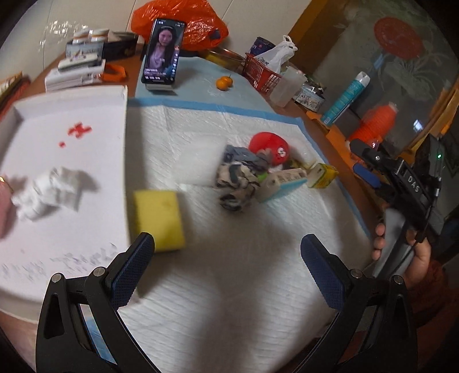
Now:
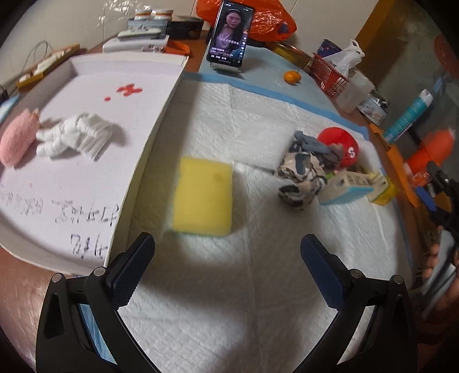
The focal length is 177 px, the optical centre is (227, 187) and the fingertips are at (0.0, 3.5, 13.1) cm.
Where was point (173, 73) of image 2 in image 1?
[116, 105]
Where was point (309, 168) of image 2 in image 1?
[242, 176]
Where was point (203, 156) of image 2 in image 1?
[151, 184]
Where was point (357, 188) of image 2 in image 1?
[289, 184]
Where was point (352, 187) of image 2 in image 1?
[283, 184]
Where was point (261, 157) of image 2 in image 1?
[199, 177]
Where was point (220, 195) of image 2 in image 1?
[170, 217]
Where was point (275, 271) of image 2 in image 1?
[232, 266]
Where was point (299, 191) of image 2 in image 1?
[236, 198]
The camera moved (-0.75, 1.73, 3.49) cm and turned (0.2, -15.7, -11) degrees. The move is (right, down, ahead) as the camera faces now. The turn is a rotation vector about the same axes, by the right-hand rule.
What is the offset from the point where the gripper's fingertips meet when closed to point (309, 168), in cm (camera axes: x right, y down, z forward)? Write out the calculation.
Same point in image 1: (242, 176)
Lens distortion: too large to triangulate
Depth by eye: about 16.7 cm
Right of the camera: about 8.4 cm
Down from the camera: about -2.0 cm
From the fingertips = (right, down, depth) - fingertips = (8.4, -2.0, 16.7) - (0.0, 3.5, 13.1) = (8.4, -5.5, 3.6) cm
Is that point where the fingertips would close? no
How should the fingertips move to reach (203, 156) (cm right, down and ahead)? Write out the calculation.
Same point in image 1: (151, 184)
Lens distortion: small
Corrected for the turn = (151, 184) rotated by (-0.2, 15.7, 11) degrees = (205, 176)
Parallax in y = 176 - 156 = 20 px
Pixels from centre = 176 - 187 = -11 px
Depth = (focal length * move down - pixels from centre * move ahead) / parallax = (177 * 1.73 - (-11) * 3.49) / 20 = (306.21 - (-38.39)) / 20 = 344.6 / 20 = 17.2 cm
Right of the camera = (x - centre x) * depth / focal length = (203 - 227) * 17.2 / 177 = -2.3 cm
Down from the camera = (y - centre y) * depth / focal length = (156 - 187) * 17.2 / 177 = -3.0 cm
From the fingertips = (right, down, depth) - fingertips = (-2.3, -3.0, 17.2) - (0.0, 3.5, 13.1) = (-2.3, -6.5, 4.1) cm
Is that point where the fingertips would close? no
